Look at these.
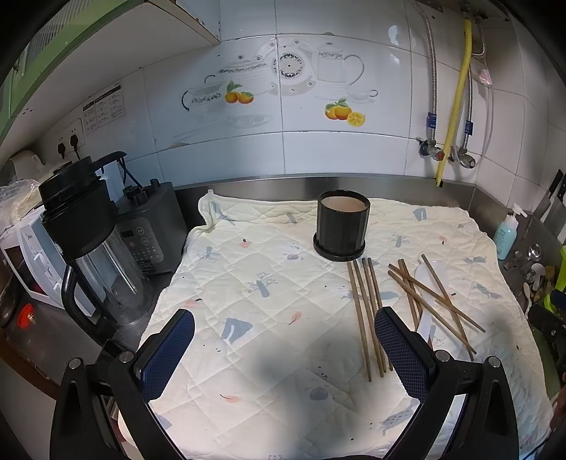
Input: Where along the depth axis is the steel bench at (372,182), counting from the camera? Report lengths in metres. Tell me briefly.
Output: From where the picture was taken, the steel bench at (372,182) is about 0.512 metres away.
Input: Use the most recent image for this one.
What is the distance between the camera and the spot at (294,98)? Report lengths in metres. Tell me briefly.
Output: The range from the camera to the spot at (294,98) is 0.410 metres.
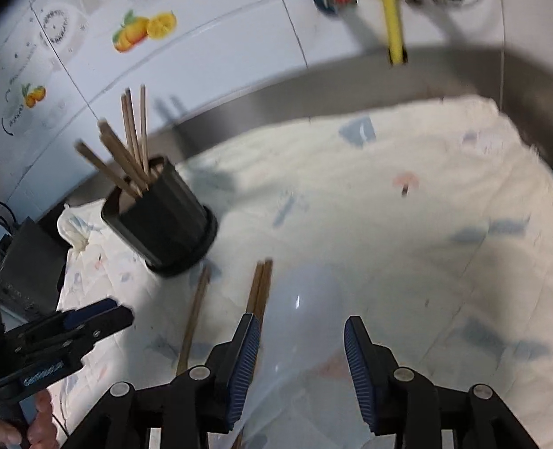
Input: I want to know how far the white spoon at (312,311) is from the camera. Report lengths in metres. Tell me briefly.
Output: In this image, the depth of the white spoon at (312,311) is roughly 0.219 metres.
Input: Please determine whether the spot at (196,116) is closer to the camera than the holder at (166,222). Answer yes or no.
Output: No
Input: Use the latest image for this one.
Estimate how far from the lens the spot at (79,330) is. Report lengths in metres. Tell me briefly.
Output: In camera coordinates, the spot at (79,330) has a depth of 0.146 metres.
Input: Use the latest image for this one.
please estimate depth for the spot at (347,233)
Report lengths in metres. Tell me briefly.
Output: In camera coordinates, the spot at (347,233) has a depth of 0.260 metres.
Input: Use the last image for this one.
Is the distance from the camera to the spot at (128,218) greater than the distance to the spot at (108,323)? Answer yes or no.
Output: Yes
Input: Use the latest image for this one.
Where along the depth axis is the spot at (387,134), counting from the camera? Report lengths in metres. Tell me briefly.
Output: The camera sees the spot at (387,134) at a depth of 0.317 metres.
